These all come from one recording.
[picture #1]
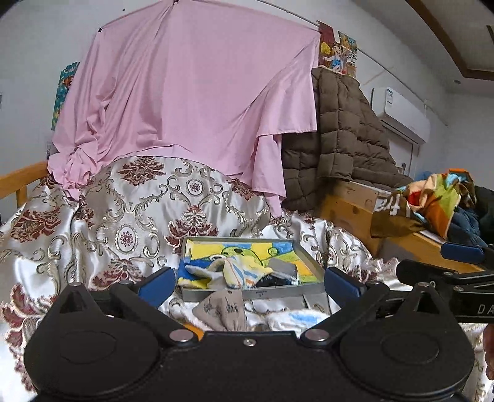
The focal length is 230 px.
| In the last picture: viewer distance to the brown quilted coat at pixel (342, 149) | 76.4 cm |
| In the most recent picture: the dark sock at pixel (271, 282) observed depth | 50.7 cm |
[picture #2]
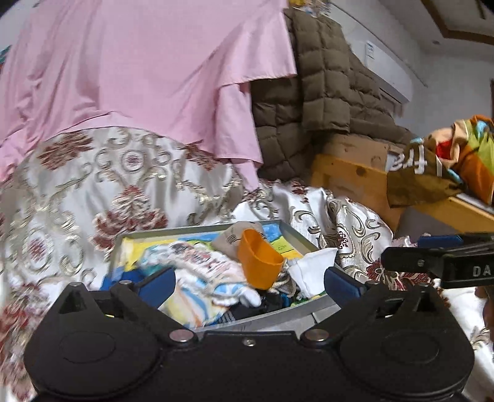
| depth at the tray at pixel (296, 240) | 46.1 cm |
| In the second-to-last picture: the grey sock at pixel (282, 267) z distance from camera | 55.3 cm |
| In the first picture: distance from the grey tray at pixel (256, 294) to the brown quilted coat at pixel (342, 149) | 59.2 cm |
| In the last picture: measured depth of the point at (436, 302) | 6.6 cm |
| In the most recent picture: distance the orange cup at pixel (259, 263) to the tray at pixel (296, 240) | 19.5 cm |
